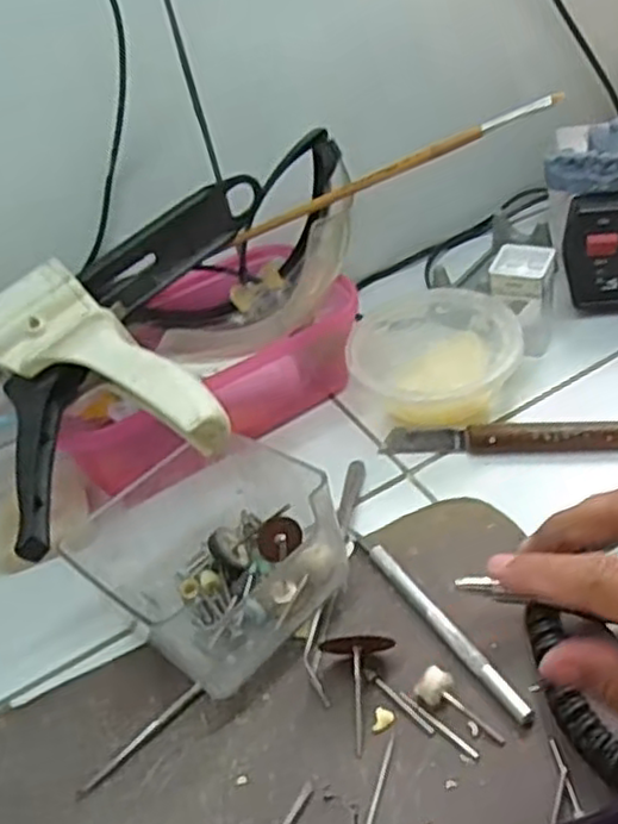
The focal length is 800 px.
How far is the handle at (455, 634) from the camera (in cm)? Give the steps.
Edges: (363, 540), (532, 723)
Actual size parallel to the image plane ≈ 11.5 cm
Apparent size = sqrt((532 - 363)^2 + (723 - 540)^2) = 249 px
Distance from the camera = focal length * actual size / apparent size = 800 * 11.5 / 249 = 36.9 cm
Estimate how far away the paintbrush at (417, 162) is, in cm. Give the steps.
Edges: (233, 243), (562, 93)
Actual size parallel to the image plane ≈ 19.5 cm
Apparent size = sqrt((562 - 233)^2 + (243 - 93)^2) = 362 px
Distance from the camera = focal length * actual size / apparent size = 800 * 19.5 / 362 = 43.1 cm
